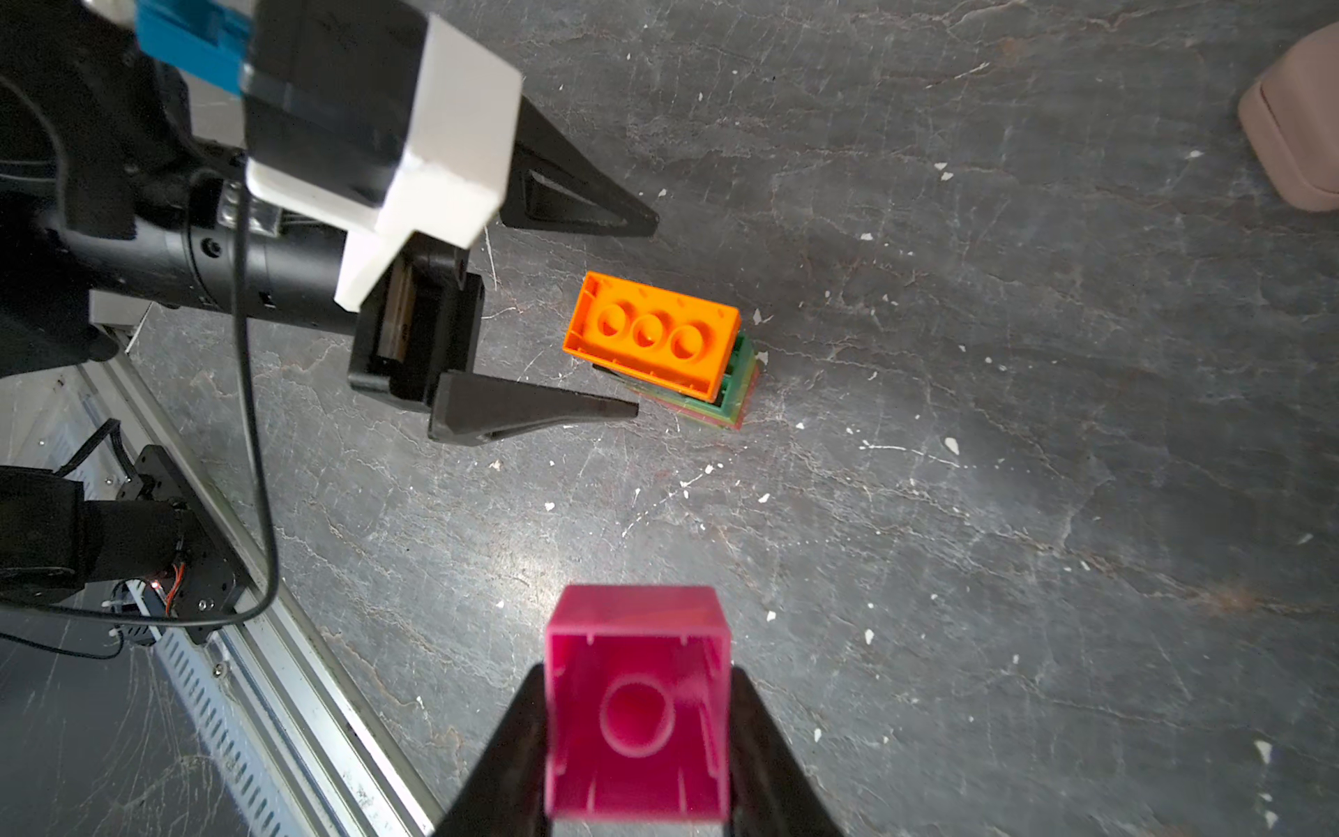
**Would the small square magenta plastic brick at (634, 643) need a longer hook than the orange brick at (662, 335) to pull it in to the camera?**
no

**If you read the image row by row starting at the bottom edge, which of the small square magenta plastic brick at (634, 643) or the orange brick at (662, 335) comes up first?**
the small square magenta plastic brick

